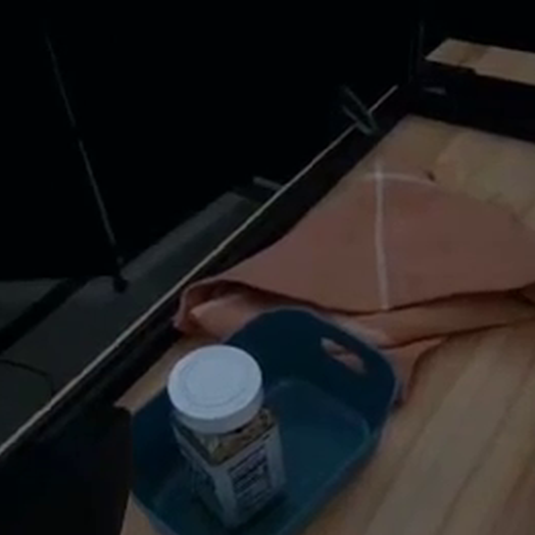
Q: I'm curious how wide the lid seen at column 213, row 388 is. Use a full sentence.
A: Measured across, the lid seen at column 213, row 388 comes to 4.4 centimeters.
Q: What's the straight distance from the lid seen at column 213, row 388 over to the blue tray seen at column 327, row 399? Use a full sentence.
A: The segment joining the lid seen at column 213, row 388 and the blue tray seen at column 327, row 399 has a length of 13.5 centimeters.
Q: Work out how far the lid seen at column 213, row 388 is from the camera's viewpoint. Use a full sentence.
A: The camera is separated from the lid seen at column 213, row 388 by 31.0 centimeters.
